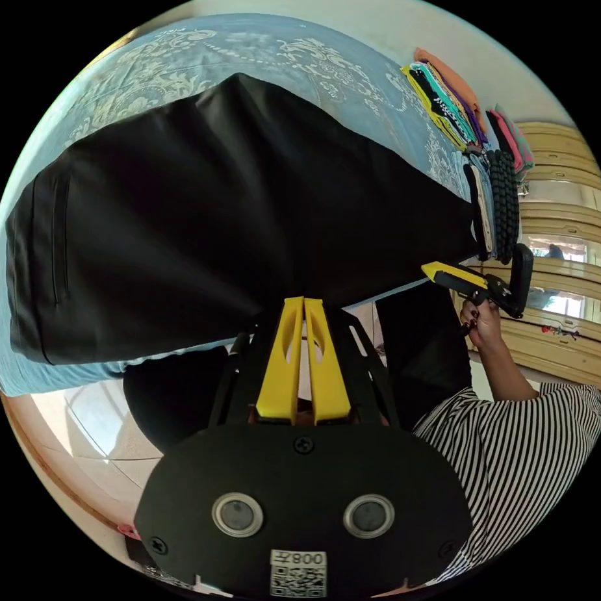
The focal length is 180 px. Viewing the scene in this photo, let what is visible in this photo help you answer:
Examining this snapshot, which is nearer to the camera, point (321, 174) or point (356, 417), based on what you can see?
point (356, 417)

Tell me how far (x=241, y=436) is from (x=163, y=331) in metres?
0.161

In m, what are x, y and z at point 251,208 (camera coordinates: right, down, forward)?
(-0.054, -0.101, 0.183)

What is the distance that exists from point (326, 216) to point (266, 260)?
0.328ft

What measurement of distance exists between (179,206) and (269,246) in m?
0.109

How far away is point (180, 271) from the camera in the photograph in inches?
6.17

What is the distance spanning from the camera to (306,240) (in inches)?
8.62

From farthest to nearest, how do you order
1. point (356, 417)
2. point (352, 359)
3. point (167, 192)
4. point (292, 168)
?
point (292, 168) > point (167, 192) > point (352, 359) > point (356, 417)

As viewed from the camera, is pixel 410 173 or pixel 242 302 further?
pixel 410 173

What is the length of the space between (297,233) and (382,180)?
181 millimetres

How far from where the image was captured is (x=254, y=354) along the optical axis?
3.26 inches

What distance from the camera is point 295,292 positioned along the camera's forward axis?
0.720 feet

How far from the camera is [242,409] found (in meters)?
0.060

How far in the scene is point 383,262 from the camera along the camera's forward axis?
27.0 cm

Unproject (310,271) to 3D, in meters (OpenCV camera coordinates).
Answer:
(0.012, -0.036, 0.227)

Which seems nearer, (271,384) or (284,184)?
(271,384)

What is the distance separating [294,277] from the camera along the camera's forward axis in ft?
0.714

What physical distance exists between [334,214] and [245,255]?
0.131 m

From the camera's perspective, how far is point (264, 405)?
62 mm

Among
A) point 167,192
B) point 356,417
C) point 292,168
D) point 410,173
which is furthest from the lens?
point 410,173

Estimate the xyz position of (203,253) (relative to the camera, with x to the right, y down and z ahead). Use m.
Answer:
(-0.097, -0.048, 0.167)

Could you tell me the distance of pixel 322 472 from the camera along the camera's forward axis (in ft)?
0.124
